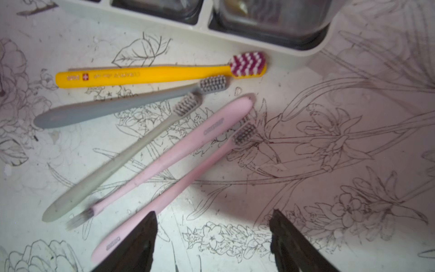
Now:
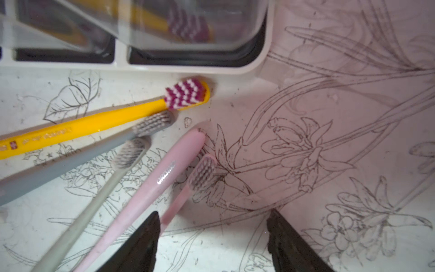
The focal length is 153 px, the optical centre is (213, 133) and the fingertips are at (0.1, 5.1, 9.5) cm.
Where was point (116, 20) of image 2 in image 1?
out of view
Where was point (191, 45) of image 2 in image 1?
[264, 25]
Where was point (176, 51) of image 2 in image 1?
[251, 26]
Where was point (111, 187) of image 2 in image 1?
[158, 132]
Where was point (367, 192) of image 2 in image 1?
[379, 181]
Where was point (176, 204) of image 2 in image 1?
[213, 157]
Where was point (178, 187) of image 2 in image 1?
[216, 145]
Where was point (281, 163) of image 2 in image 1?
[310, 142]
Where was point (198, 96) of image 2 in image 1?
[260, 67]
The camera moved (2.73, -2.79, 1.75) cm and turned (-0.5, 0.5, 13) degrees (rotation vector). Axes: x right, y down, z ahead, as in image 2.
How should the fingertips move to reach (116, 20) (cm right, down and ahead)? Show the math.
In image 1: out of view, so can't triangulate
Depth ≈ 8.2 cm
Right of the camera ≈ -5.2 cm
Down from the camera ≈ -5.6 cm
Offset = (right, down, depth) − fingertips = (-5.2, -5.6, 8.2) − (0.1, 5.1, 9.5) = (-5.3, -10.7, -1.3) cm
Is that point where the fingertips would close? no
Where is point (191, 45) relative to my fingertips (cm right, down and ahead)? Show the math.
In image 1: (264, 25)
Lens distortion: small
Without the rotation = (264, 25) rotated by (0.5, -0.5, -13) degrees = (237, 15)
Disparity in x = 237 − 191 = 46 px
Pixels from centre = 237 − 213 = 24 px
Depth = (focal length × move right − pixels from centre × move ahead) ÷ disparity = (153 × 2.73 − 24 × 1.75) ÷ 46 = (417.69 − 42) ÷ 46 = 375.69 ÷ 46 = 8.2 cm
Right of the camera ≈ -1.2 cm
Down from the camera ≈ -4.3 cm
Offset = (right, down, depth) − fingertips = (-1.2, -4.3, 8.2) − (0.1, 5.1, 9.5) = (-1.3, -9.4, -1.3) cm
Is that point where the fingertips would close? no
